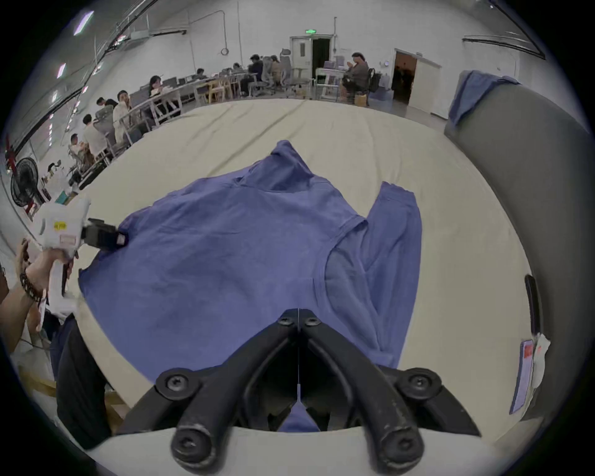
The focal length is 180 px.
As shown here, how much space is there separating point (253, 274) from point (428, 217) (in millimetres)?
336

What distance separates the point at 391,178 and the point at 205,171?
0.449m

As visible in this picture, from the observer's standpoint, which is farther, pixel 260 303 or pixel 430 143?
pixel 430 143

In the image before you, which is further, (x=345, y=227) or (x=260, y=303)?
(x=345, y=227)

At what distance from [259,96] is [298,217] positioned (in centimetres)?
502.4

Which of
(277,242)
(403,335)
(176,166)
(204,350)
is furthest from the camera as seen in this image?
(176,166)

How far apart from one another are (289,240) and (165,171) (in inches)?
18.18

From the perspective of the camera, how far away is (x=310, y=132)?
0.510 metres

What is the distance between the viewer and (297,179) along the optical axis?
31.1 cm

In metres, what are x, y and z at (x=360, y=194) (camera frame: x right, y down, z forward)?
(0.122, -0.084, 0.319)

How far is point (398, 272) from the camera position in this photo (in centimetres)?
17.9

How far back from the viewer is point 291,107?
0.744m

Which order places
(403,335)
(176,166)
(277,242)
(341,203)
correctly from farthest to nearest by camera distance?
1. (176,166)
2. (341,203)
3. (277,242)
4. (403,335)

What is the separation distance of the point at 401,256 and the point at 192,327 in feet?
0.820

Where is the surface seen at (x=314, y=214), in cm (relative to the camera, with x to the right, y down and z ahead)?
(2.6, -3.5, 26.1)

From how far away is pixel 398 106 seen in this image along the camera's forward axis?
12.473 feet

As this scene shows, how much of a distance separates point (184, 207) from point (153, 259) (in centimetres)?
11.7

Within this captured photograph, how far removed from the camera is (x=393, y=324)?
14.9 cm

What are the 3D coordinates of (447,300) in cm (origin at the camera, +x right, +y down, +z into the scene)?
(22.5, 9.4, 19.0)

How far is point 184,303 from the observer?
6.29 inches

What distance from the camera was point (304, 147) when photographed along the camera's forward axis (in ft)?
1.430

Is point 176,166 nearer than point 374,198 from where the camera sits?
No

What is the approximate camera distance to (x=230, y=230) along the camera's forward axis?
0.241m
